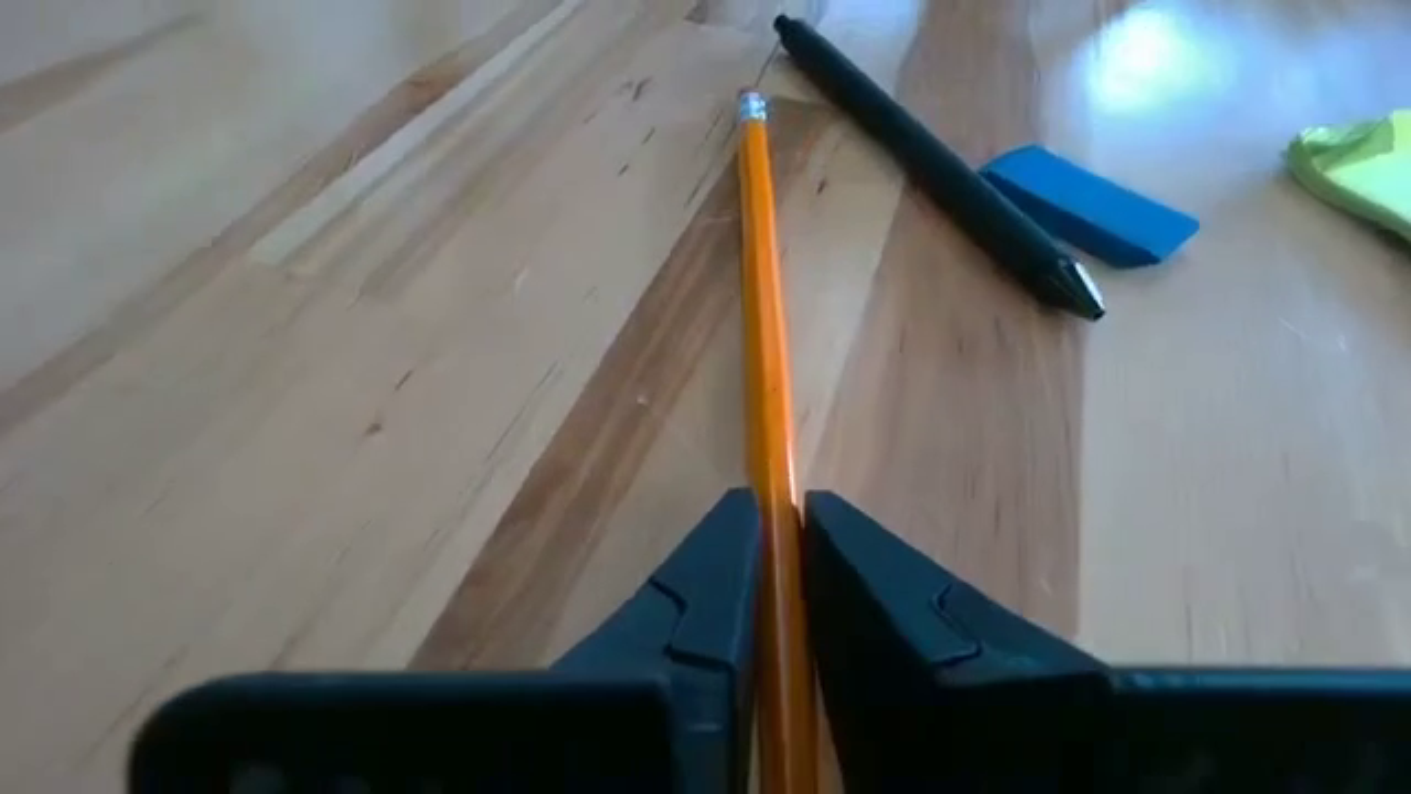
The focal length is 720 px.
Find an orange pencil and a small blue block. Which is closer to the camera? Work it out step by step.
Orange pencil: pixel (761, 312), depth: about 13.5 cm
Small blue block: pixel (1085, 201), depth: about 15.8 cm
Depths: 13.5 < 15.8
Answer: orange pencil
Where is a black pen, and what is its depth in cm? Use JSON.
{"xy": [938, 159], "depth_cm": 16.7}
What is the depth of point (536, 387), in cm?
13.1
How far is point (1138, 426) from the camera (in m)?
0.126
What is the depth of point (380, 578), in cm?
10.6
